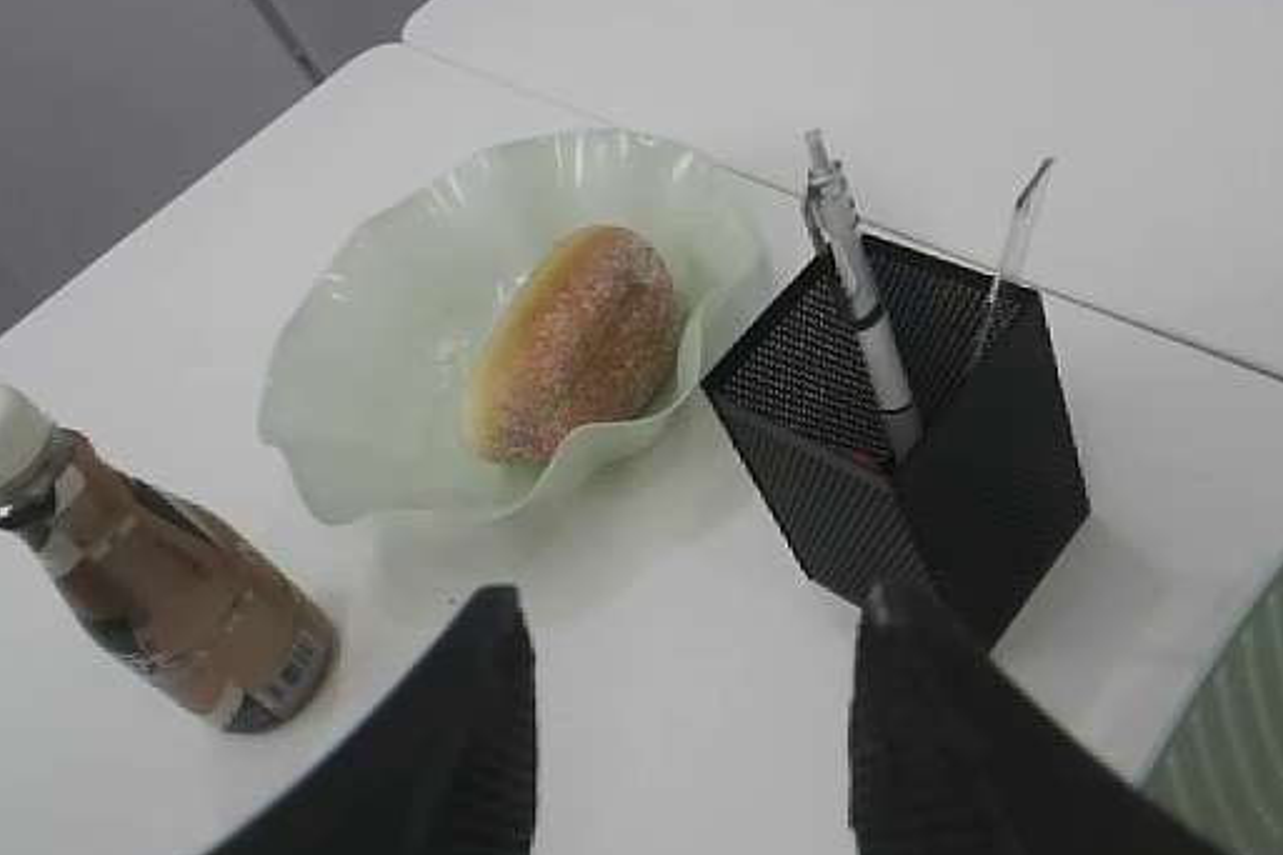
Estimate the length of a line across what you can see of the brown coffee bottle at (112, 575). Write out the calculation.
Real size ≈ 5.0 cm
Opposite edges: (79, 621), (171, 496)
Apparent size = √((171 - 79)² + (621 - 496)²) = 155 px
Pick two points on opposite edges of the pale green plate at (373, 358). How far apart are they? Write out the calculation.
Real size ≈ 20.8 cm
Opposite edges: (289, 462), (731, 202)
Apparent size = √((731 - 289)² + (462 - 202)²) = 513 px
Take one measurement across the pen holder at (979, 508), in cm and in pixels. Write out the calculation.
Real size ≈ 12.5 cm
Opposite edges: (760, 317), (1066, 539)
Apparent size = √((1066 - 760)² + (539 - 317)²) = 378 px
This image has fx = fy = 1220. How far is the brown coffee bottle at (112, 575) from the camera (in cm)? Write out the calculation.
Distance from the camera = focal length · real size / apparent size = 1220 · 5.0 / 155 = 39.4 cm
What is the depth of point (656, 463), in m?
0.49
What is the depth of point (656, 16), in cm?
72.9
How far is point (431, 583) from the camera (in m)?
0.49
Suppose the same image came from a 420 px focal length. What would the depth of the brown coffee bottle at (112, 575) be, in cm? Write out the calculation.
Distance from the camera = focal length · real size / apparent size = 420 · 5.0 / 155 = 13.5 cm
